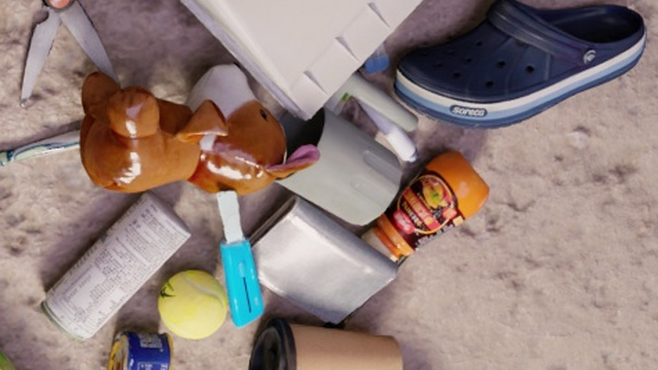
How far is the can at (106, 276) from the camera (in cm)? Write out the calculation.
Opposite edges: (171, 209), (56, 326)
Actual size ≈ 15.0 cm
Apparent size = √((171 − 56)² + (326 − 209)²) = 164 px
Focal length ≈ 1270 px
Depth = focal length × actual size ÷ apparent size = 1270 × 15.0 ÷ 164 = 116.2 cm
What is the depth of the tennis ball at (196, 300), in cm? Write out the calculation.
Opposite edges: (156, 305), (228, 305)
Actual size ≈ 6.7 cm
Apparent size = 228 − 156 = 72 px
Depth = focal length × actual size ÷ apparent size = 1270 × 6.7 ÷ 72 = 118.2 cm
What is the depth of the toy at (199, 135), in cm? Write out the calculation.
Opposite edges: (80, 129), (319, 151)
Actual size ≈ 20.6 cm
Apparent size = √((319 − 80)² + (151 − 129)²) = 240 px
Depth = focal length × actual size ÷ apparent size = 1270 × 20.6 ÷ 240 = 109.0 cm
